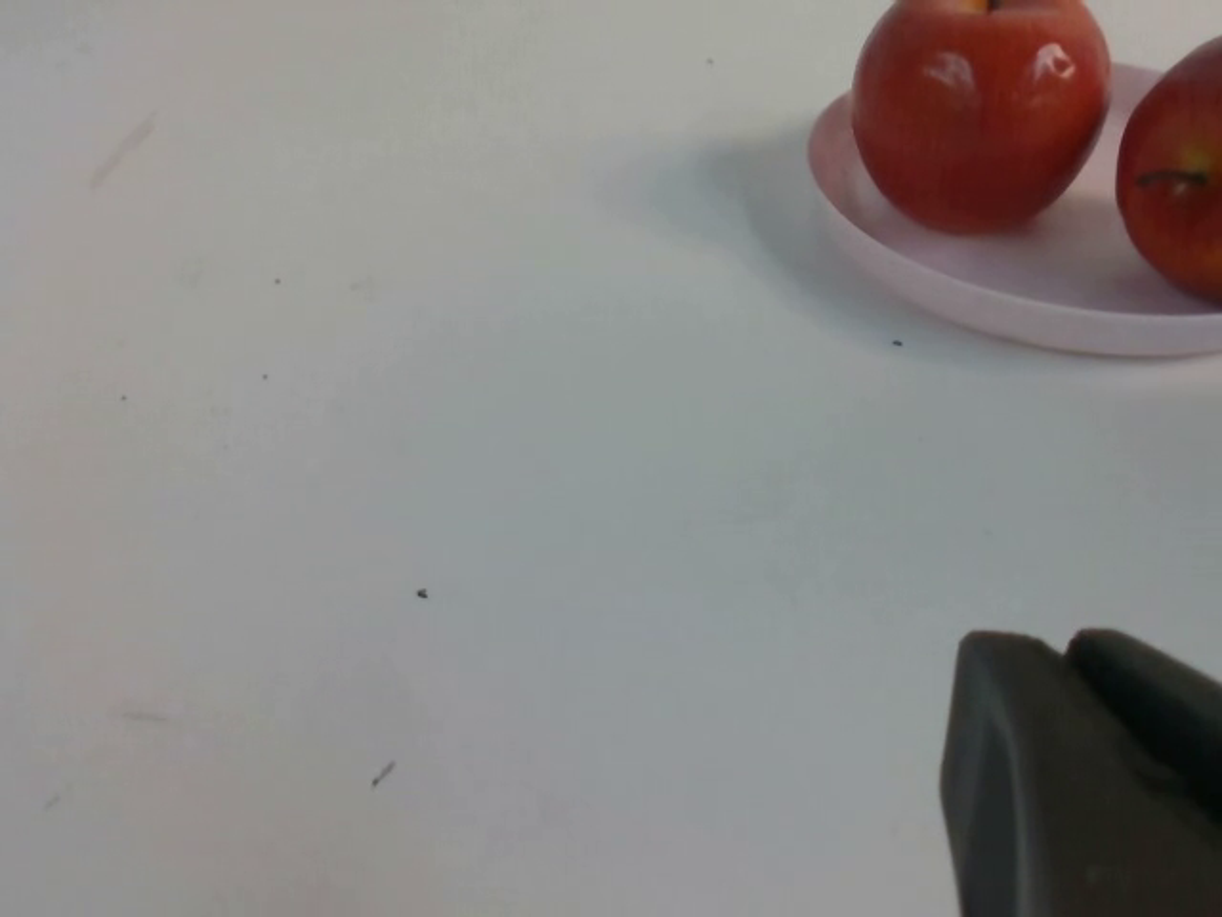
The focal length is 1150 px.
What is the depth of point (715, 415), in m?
0.330
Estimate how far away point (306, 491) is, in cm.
31.2
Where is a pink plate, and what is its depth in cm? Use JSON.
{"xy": [1062, 285], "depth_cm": 37.0}
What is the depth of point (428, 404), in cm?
34.0
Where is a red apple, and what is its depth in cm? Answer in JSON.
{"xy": [1169, 170], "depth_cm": 33.3}
